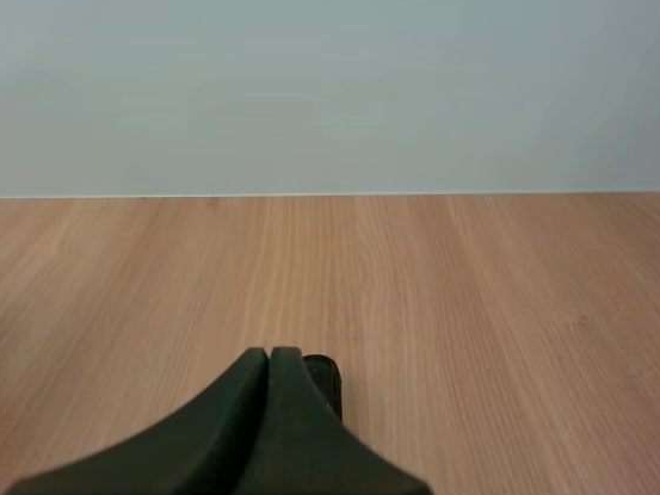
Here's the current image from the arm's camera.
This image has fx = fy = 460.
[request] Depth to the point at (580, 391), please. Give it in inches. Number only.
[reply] 10.2
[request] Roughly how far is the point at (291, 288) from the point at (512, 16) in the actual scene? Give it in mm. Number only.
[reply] 258
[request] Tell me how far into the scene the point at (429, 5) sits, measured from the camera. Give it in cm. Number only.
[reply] 33.3
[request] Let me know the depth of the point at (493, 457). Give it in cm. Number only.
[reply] 22.8
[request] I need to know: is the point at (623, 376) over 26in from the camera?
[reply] no
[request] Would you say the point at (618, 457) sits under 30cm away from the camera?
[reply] yes
